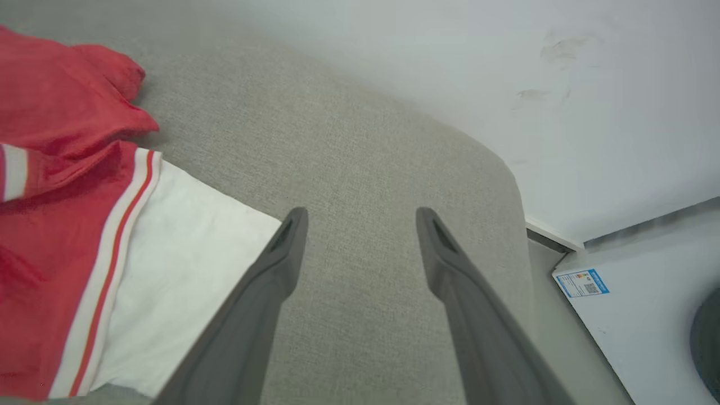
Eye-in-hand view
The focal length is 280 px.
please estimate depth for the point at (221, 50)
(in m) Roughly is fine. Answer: That's 0.30 m.
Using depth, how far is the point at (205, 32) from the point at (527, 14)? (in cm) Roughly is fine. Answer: Somewhere around 45 cm.
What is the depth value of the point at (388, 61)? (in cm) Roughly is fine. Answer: The point at (388, 61) sits about 52 cm away.
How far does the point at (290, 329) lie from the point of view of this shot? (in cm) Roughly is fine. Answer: It's 20 cm away.
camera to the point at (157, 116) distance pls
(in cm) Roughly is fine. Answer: Maybe 23 cm.
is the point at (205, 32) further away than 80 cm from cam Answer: no
